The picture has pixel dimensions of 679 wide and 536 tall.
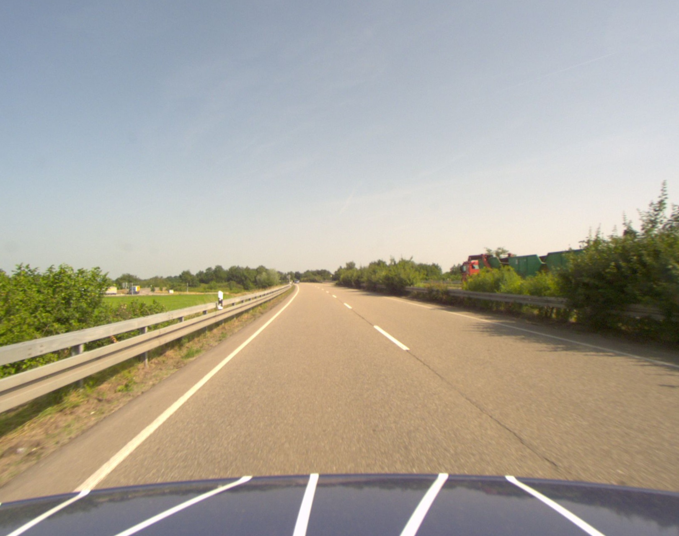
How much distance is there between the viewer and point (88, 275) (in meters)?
11.4

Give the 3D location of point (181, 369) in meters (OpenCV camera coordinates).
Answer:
(-3.17, 2.01, 7.31)

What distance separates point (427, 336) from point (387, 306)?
34.9 feet

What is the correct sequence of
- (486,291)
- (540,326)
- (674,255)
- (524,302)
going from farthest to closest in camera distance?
(486,291) > (524,302) > (540,326) > (674,255)

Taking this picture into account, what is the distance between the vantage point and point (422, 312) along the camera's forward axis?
57.0 ft

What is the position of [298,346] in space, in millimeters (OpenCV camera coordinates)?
(-1068, 1974, 9422)

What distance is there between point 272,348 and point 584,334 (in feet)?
27.3

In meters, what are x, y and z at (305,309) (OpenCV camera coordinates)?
(-2.00, 2.32, 20.97)

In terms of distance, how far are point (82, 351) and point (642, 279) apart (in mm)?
10295

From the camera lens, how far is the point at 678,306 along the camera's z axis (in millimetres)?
7690

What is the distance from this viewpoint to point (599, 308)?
9503 millimetres

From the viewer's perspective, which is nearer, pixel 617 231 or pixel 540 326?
pixel 617 231

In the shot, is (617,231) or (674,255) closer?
(674,255)

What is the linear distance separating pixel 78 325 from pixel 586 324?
1318cm

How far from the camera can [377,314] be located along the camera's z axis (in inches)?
677

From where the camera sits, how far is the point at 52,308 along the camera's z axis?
9.47 metres

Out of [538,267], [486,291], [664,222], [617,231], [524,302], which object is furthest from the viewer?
[538,267]

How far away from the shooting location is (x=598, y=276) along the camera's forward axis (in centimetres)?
938

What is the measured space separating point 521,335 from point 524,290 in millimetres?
4127

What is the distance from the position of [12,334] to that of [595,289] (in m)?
12.6

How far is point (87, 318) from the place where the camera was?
953 cm

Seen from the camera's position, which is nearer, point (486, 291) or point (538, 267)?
point (486, 291)

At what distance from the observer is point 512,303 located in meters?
14.5
